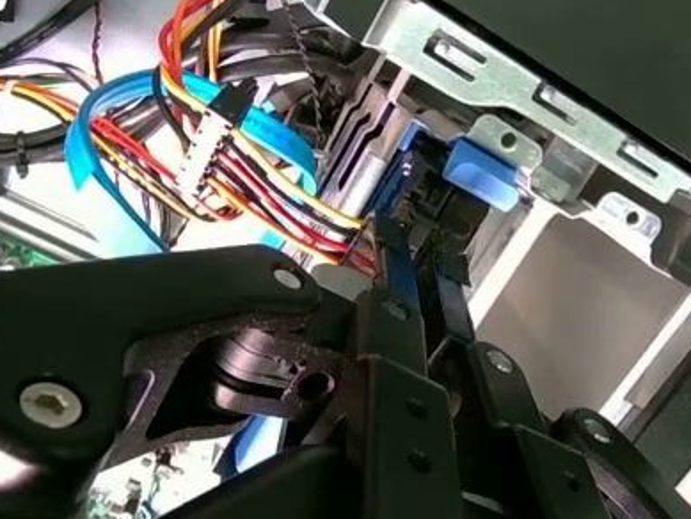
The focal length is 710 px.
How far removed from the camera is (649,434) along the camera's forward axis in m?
0.167

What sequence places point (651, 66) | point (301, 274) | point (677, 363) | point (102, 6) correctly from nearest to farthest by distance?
point (301, 274) < point (651, 66) < point (677, 363) < point (102, 6)

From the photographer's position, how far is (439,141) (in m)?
0.168

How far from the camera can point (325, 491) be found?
8.2 centimetres

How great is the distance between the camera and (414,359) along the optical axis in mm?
107

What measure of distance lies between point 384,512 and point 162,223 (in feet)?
0.794

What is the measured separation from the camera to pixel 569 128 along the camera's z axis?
5.77 inches

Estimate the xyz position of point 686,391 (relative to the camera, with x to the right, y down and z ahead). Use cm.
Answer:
(8.1, 3.2, 16.3)

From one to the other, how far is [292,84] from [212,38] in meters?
0.056

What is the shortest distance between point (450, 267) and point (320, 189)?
9.5cm

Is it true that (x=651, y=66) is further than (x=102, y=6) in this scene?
No

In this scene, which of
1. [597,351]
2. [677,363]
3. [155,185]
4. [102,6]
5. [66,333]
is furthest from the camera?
[102,6]

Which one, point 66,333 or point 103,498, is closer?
point 66,333

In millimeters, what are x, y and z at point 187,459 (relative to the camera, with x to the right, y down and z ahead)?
(-78, 99, 342)

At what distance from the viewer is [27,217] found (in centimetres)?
30.9

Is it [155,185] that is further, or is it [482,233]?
[155,185]

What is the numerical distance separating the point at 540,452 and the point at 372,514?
0.112 feet

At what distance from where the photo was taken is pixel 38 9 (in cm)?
28.7

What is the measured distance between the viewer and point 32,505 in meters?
0.066

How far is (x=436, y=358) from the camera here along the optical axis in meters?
0.128

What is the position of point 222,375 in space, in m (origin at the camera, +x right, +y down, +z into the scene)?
(-0.019, 0.018, 0.109)

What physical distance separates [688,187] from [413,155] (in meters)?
0.061
